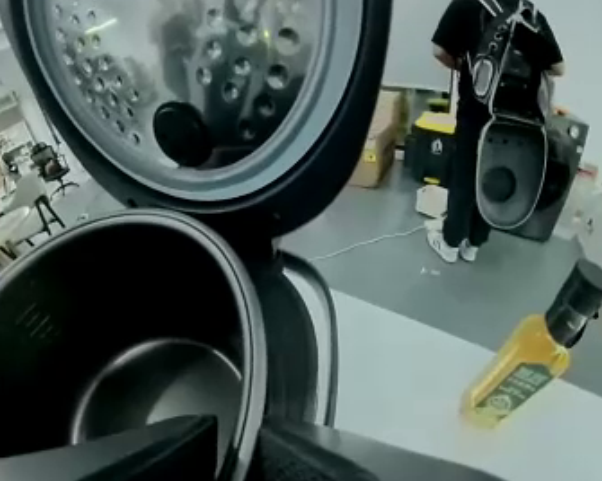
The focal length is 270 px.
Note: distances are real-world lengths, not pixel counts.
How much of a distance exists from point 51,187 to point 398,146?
18.706 feet

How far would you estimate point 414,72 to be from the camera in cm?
240.8

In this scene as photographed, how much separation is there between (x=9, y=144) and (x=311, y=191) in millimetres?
7832

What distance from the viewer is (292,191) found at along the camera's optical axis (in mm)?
150

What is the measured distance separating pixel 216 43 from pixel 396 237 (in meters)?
1.798

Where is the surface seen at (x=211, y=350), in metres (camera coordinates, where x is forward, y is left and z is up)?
(0.170, 0.060, -0.076)

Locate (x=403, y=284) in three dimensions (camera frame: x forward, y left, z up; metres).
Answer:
(1.477, -0.561, -0.227)

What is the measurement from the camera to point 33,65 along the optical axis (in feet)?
0.439

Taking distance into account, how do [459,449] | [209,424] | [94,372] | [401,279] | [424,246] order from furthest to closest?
[424,246]
[401,279]
[459,449]
[94,372]
[209,424]

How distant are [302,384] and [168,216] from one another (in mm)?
119

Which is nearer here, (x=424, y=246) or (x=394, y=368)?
(x=394, y=368)

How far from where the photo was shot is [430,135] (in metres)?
2.106

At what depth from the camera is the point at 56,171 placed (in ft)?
12.467

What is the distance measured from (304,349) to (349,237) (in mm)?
1707

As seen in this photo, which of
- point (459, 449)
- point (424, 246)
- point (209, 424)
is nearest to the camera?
point (209, 424)

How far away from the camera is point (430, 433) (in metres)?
0.249

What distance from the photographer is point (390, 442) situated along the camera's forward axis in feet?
0.799

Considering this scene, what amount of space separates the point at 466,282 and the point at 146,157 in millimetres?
1674

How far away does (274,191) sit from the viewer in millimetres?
155

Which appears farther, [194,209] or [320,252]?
[320,252]

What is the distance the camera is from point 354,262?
162.7 cm

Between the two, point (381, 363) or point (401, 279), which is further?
point (401, 279)

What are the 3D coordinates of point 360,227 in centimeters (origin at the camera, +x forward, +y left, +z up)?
(190.1, -40.4, 9.4)
